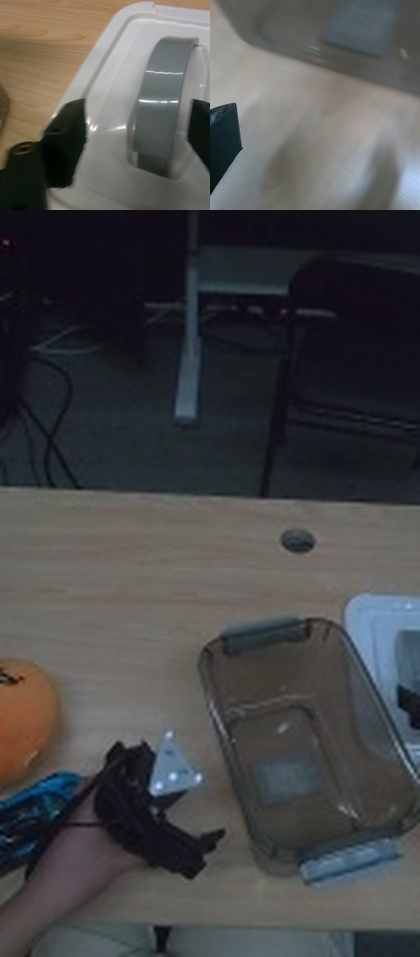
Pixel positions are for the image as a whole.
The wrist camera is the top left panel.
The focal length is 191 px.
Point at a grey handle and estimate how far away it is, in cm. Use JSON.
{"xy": [163, 95], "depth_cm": 12.0}
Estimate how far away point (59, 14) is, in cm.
24.4
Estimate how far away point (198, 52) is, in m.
0.186
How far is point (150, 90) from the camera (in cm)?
12.2
